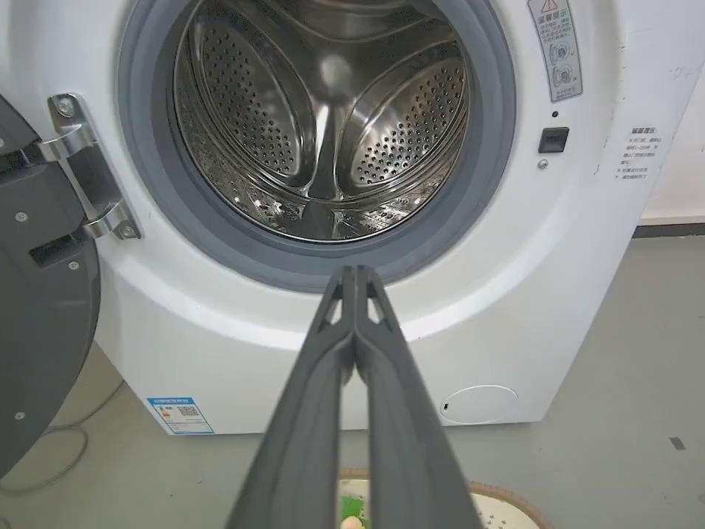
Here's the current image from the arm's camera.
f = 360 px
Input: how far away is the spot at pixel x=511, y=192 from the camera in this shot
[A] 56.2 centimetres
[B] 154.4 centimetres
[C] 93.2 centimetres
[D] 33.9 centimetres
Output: [D]
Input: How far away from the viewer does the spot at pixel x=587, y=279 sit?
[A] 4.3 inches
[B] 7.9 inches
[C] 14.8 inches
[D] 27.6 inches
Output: [C]
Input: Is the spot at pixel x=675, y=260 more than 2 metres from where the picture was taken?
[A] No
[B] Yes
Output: [A]
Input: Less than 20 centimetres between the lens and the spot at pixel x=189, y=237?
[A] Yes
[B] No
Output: [B]
